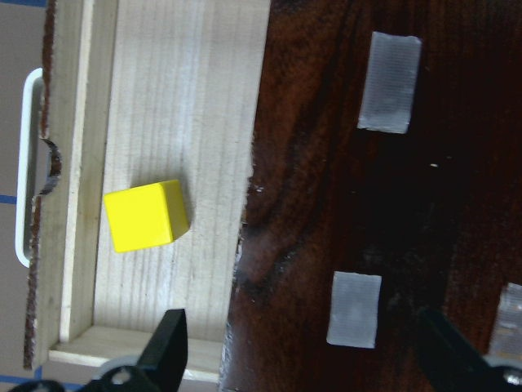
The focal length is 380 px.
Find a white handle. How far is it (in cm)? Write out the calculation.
Location: (33, 86)
Edges: (19, 262), (34, 69)
Apparent span = sqrt((34 - 19)**2 + (262 - 69)**2) = 194 px
Actual span ~ 15.7 cm
Distance from the camera = focal length * actual span / apparent span = 380 * 15.7 / 194 = 30.8 cm
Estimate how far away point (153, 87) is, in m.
0.331
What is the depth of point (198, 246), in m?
0.343
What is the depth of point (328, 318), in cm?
25.9
